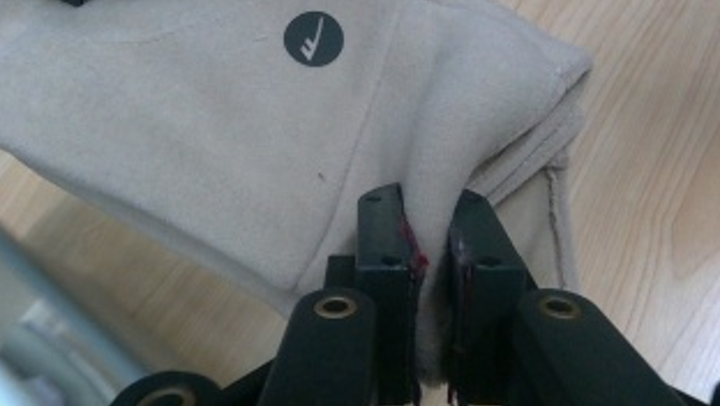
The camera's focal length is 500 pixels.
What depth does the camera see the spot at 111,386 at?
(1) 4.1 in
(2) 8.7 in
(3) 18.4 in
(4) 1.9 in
(2)
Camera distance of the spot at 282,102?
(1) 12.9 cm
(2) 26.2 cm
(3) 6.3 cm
(1)
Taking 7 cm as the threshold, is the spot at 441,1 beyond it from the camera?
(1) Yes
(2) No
(1)
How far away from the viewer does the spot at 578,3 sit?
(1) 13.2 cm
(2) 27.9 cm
(2)
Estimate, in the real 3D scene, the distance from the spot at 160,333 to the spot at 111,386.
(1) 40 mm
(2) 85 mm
(1)
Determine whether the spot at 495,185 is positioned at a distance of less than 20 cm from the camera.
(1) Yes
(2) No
(1)
